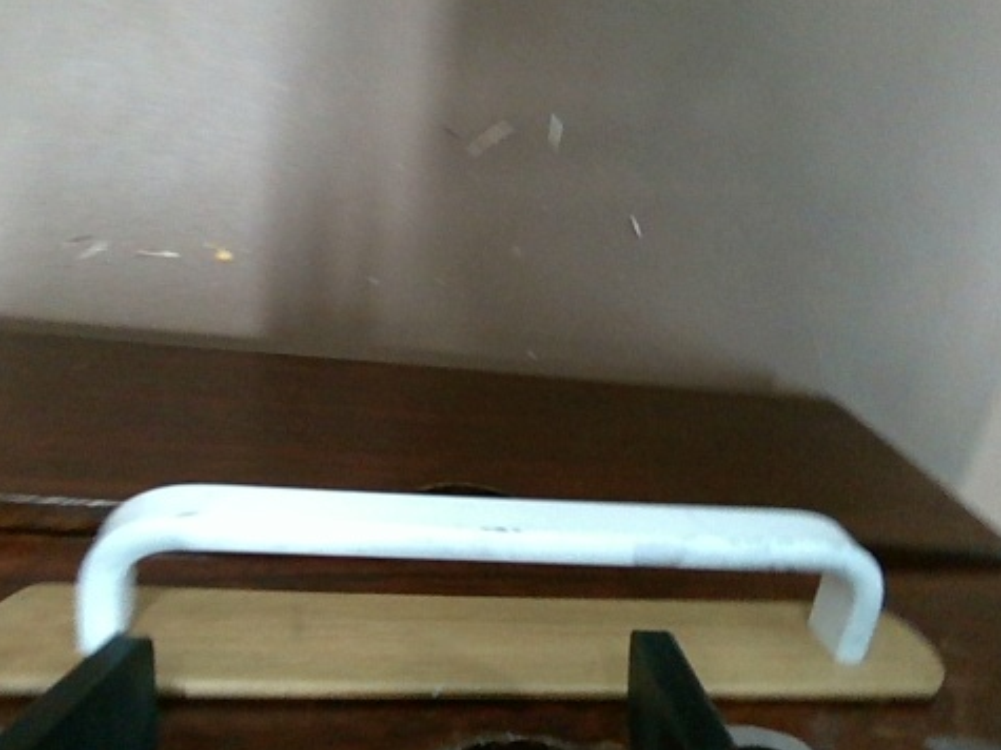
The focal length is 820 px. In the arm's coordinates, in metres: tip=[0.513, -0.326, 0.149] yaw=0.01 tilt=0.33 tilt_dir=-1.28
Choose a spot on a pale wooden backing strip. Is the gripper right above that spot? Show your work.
Pale wooden backing strip: pixel (456, 643)
Where the gripper would land: (389, 650)
Offset right in the picture ≈ 0.014 m
Offset up in the picture ≈ -0.001 m
Picture right, in the arm's axes = (cos(yaw), sin(yaw)) = (cos(0.01), sin(0.01)) = (1.000, 0.010)
Picture up, in the arm's axes = (-sin(yaw), cos(yaw)) = (-0.010, 1.000)
Move = offset right × picture right + offset up × picture up = 0.014 × (1.000, 0.010) + (-0.001) × (-0.010, 1.000) = (0.014, -0.001) m
New position = tip + move = (0.513, -0.326) + (0.014, -0.001) = (0.527, -0.327) m
Distance to move = √(0.014² + (-0.001)²) = 0.014 m
Lined up (within 0.02 m)? 0.014 < 0.02, so yes
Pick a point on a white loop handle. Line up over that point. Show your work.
White loop handle: pixel (477, 534)
Where the gripper would land: (389, 650)
Offset right in the picture ≈ 0.018 m
Offset up in the picture ≈ 0.025 m
Picture right, in the arm's axes = (cos(yaw), sin(yaw)) = (cos(0.01), sin(0.01)) = (1.000, 0.010)
Picture up, in the arm's axes = (-sin(yaw), cos(yaw)) = (-0.010, 1.000)
Move = offset right × picture right + offset up × picture up = 0.018 × (1.000, 0.010) + 0.025 × (-0.010, 1.000) = (0.018, 0.025) m
New position = tip + move = (0.513, -0.326) + (0.018, 0.025) = (0.531, -0.301) m
Distance to move = √(0.018² + 0.025²) = 0.031 m
Already lined up (within 0.02 m)? 0.031 ≥ 0.02, so no
